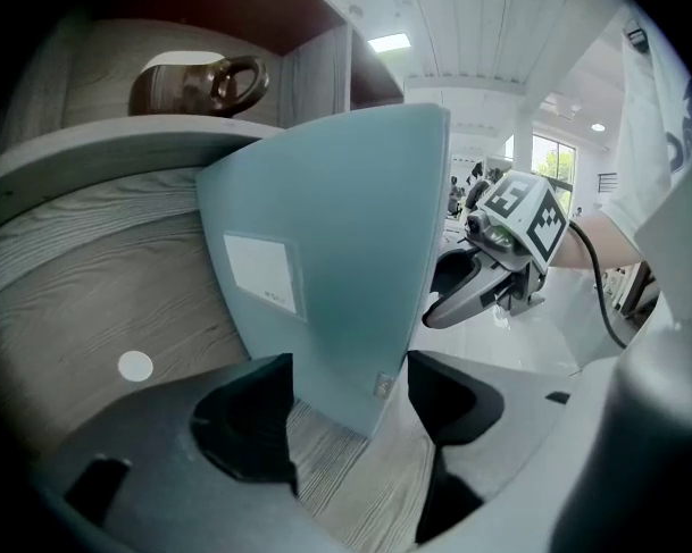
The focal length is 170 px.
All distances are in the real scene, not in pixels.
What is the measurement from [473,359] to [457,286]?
0.263 meters

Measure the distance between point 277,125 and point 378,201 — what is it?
0.282 m

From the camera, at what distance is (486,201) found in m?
0.158

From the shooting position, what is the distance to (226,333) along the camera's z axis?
24.6cm

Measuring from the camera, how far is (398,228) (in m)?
0.063

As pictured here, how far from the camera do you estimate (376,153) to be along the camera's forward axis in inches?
2.12

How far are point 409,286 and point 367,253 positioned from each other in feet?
0.076

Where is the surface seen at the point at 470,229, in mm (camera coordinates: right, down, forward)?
(152, -56, 176)

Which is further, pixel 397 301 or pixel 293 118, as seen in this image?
pixel 293 118

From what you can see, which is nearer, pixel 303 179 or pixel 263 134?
pixel 303 179

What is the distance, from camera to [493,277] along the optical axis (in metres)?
0.133

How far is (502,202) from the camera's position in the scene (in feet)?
0.436

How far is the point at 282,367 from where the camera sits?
0.236ft

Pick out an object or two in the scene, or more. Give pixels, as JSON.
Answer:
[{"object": "white label", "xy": [261, 274]}]

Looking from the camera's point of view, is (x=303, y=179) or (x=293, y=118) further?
(x=293, y=118)

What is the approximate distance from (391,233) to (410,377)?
7.1 cm

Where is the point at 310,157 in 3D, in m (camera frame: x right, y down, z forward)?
(-0.016, -0.053, 0.066)

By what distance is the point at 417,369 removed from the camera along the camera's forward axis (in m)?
0.070
